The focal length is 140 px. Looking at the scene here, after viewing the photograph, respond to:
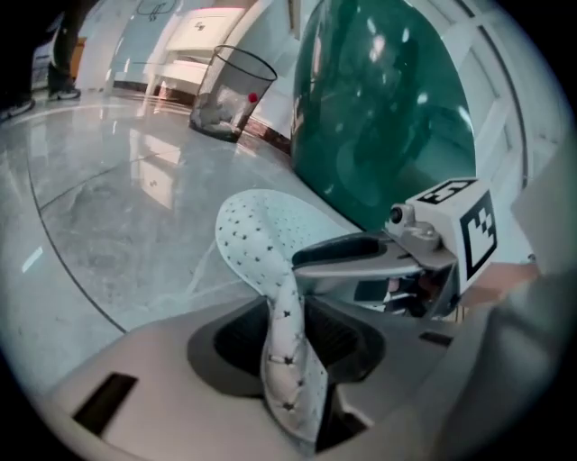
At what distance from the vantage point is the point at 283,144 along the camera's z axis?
0.824 meters

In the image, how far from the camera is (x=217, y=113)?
0.317 meters

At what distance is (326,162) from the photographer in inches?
15.46

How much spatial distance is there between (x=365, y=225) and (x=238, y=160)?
46.2cm

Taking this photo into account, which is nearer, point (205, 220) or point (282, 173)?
point (205, 220)

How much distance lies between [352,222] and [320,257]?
0.384 meters

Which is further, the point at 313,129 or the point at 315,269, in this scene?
the point at 313,129

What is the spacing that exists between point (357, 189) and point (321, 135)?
0.665 ft

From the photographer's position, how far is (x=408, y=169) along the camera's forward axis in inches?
12.28

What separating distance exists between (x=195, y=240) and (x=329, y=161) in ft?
1.365

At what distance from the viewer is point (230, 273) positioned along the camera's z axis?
4.21 inches

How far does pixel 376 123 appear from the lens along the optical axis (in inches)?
10.98

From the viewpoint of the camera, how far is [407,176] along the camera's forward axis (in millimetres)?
323

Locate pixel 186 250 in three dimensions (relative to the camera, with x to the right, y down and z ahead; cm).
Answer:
(-8.4, 1.7, 9.6)

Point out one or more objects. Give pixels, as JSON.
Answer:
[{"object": "wire wastebasket", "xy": [230, 90]}, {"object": "mat", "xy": [262, 234]}]

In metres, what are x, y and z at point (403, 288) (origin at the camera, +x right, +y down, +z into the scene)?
(0.095, 0.048, 0.088)

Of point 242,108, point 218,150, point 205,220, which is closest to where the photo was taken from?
point 205,220

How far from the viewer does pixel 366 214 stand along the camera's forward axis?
43.6 centimetres
